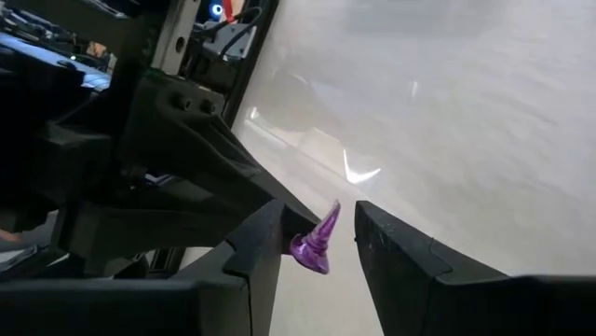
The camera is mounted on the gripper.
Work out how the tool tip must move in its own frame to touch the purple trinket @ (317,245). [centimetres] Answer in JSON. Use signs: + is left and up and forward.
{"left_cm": 0.3, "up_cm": -0.8, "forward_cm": -0.4}

